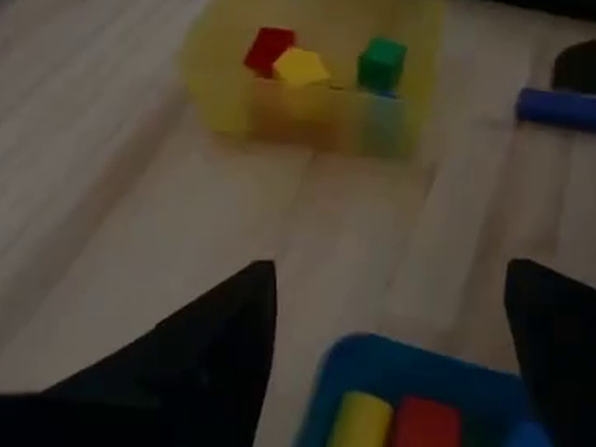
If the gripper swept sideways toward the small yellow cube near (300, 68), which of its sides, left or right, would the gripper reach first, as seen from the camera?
right

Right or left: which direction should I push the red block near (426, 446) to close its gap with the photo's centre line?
left

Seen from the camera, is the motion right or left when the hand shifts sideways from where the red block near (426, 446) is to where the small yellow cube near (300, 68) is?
left

